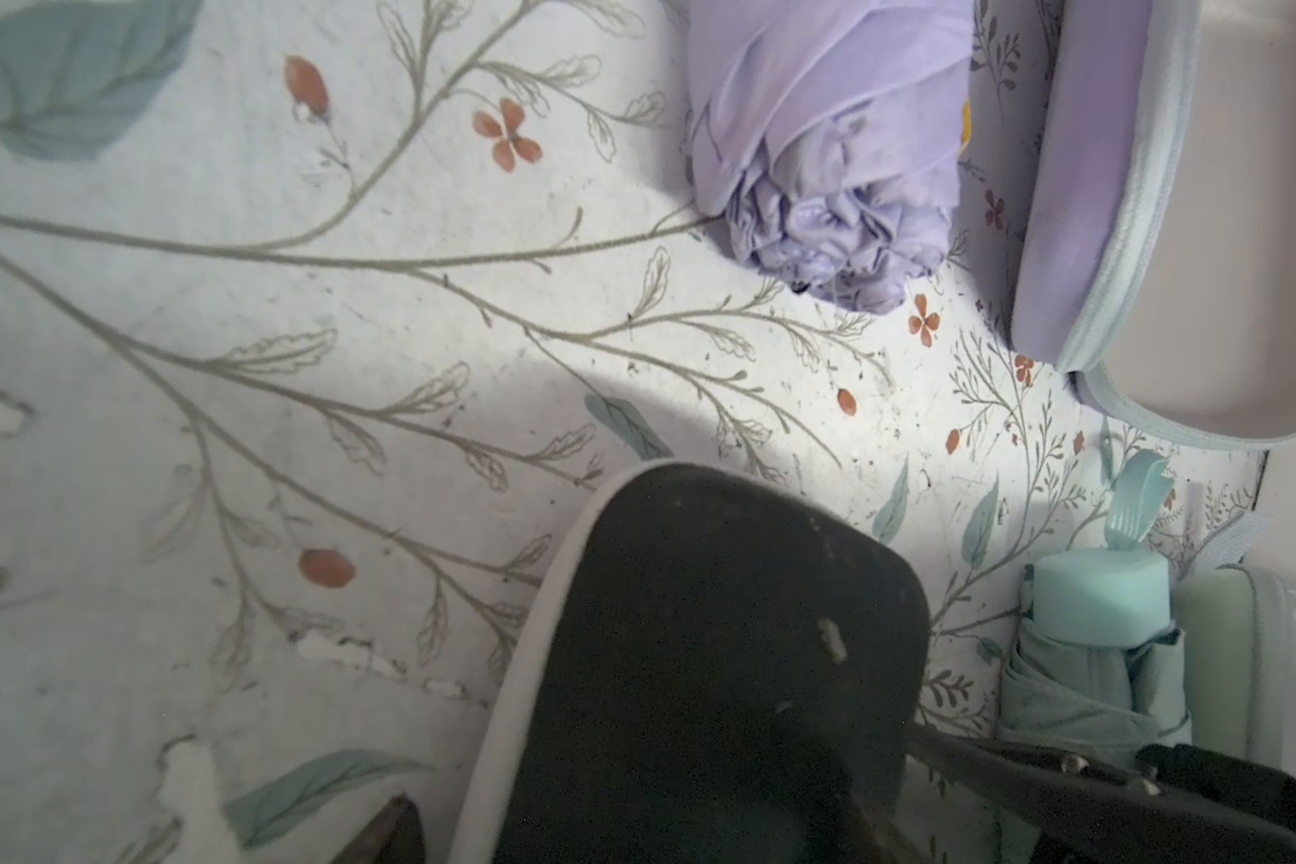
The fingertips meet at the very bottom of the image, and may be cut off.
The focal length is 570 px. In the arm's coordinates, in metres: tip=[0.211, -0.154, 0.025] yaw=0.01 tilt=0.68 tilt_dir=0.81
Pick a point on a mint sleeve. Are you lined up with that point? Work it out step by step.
Mint sleeve: pixel (1280, 670)
Spot straight below the gripper: (642, 827)
Error right in the image ≈ 0.266 m
Error up in the image ≈ -0.008 m (measured parallel to the ground, though from here the point appears above the landing spot)
Image right, in the arm's axes = (cos(yaw), sin(yaw)) = (cos(0.01), sin(0.01)) = (1.000, 0.010)
Image up, in the arm's axes = (-sin(yaw), cos(yaw)) = (-0.010, 1.000)
Move = error right × image right + error up × image up = 0.266 × (1.000, 0.010) + (-0.008) × (-0.010, 1.000) = (0.266, -0.005) m
New position = tip + move = (0.211, -0.154) + (0.266, -0.005) = (0.477, -0.159) m
Distance to move = √(0.266² + (-0.005)²) = 0.266 m
Lined up (within 0.02 m)? 0.266 ≥ 0.02, so no
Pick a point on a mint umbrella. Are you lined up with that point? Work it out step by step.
Mint umbrella: pixel (1098, 652)
Spot straight below the gripper: (642, 827)
Error right in the image ≈ 0.166 m
Error up in the image ≈ 0.006 m
Image right, in the arm's axes = (cos(yaw), sin(yaw)) = (cos(0.01), sin(0.01)) = (1.000, 0.010)
Image up, in the arm's axes = (-sin(yaw), cos(yaw)) = (-0.010, 1.000)
Move = error right × image right + error up × image up = 0.166 × (1.000, 0.010) + 0.006 × (-0.010, 1.000) = (0.166, 0.008) m
New position = tip + move = (0.211, -0.154) + (0.166, 0.008) = (0.377, -0.146) m
Distance to move = √(0.166² + 0.008²) = 0.166 m
Lined up (within 0.02 m)? 0.166 ≥ 0.02, so no
